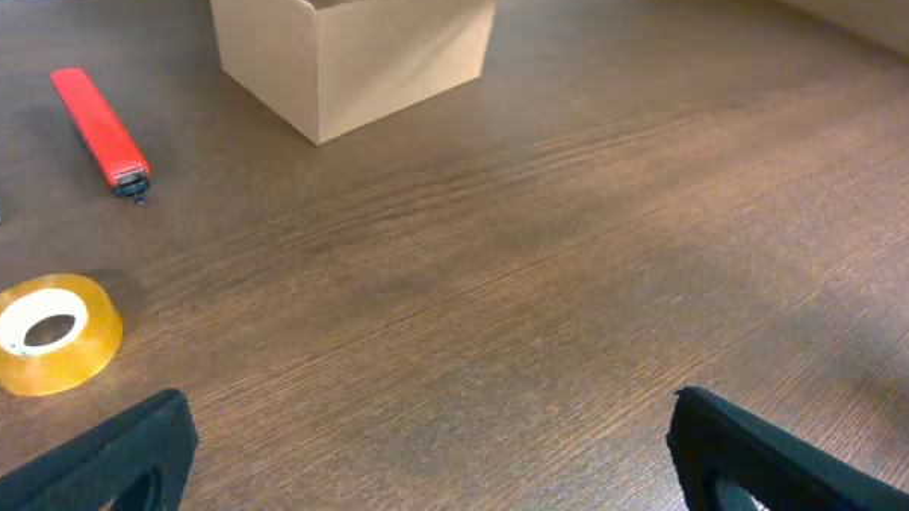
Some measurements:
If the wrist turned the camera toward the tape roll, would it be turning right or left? Left.
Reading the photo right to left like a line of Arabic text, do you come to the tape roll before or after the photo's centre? After.
